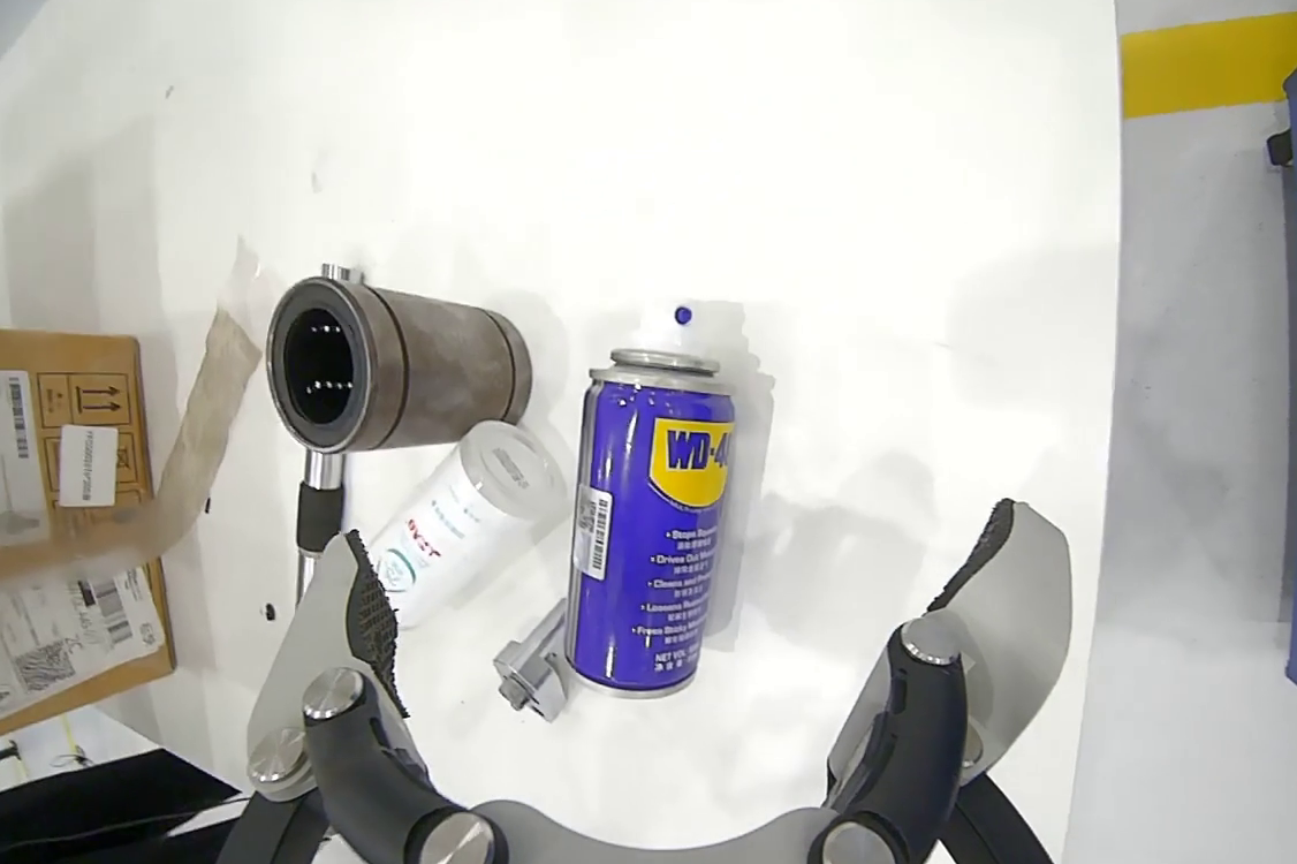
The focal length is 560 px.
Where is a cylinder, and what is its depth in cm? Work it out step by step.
Pixel: (401, 369)
Endpoints: (385, 449), (411, 293)
Apparent size = √((411 - 385)² + (449 - 293)²) = 158 px
Real size ≈ 4.8 cm
Depth = focal length × real size / apparent size = 560 × 4.8 / 158 = 17.0 cm
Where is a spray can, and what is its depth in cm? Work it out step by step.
Pixel: (651, 515)
Endpoints: (637, 695), (665, 352)
Apparent size = √((665 - 637)² + (695 - 352)²) = 344 px
Real size ≈ 10.1 cm
Depth = focal length × real size / apparent size = 560 × 10.1 / 344 = 16.4 cm
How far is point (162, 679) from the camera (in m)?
0.400
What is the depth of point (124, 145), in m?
0.327
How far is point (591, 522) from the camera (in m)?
0.159
